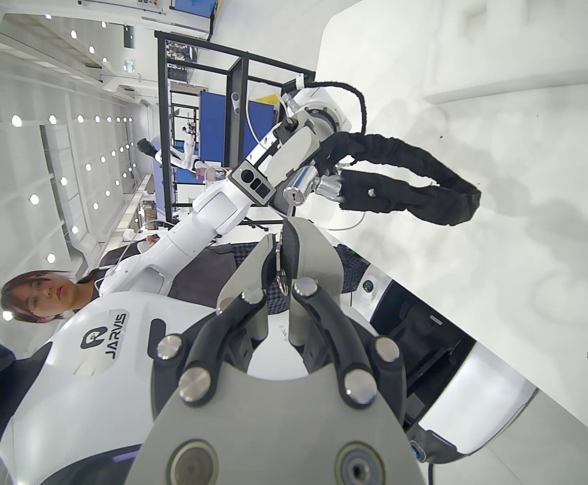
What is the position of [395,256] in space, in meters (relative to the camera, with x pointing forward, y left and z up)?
(0.474, -0.242, -0.054)

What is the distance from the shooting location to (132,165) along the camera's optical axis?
6072mm

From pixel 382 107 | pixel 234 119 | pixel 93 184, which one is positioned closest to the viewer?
pixel 382 107

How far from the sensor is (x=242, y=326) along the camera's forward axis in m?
0.078

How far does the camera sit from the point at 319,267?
98 mm

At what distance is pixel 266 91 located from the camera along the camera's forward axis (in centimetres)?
239.5

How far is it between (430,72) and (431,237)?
28.8cm

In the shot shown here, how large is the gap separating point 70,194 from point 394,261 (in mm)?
6777

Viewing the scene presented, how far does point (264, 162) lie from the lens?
11.91 inches

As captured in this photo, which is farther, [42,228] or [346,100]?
[42,228]

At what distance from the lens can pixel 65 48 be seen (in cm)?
400.6

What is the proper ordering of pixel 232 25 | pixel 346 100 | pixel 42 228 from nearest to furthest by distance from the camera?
pixel 346 100, pixel 232 25, pixel 42 228

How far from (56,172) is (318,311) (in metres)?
6.676

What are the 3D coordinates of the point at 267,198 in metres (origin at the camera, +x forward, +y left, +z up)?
(0.310, 0.026, 0.047)

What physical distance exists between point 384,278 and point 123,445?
765 mm

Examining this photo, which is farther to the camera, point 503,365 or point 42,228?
point 42,228

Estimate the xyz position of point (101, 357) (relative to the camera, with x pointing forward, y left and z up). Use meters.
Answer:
(0.257, 0.226, -0.155)

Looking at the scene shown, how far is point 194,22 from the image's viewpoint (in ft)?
13.462

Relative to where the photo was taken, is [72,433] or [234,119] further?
[234,119]

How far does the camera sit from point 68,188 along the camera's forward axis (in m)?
4.729

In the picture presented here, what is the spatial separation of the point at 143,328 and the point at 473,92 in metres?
0.611

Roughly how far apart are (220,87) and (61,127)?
12.250 feet

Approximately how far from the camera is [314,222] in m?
0.744
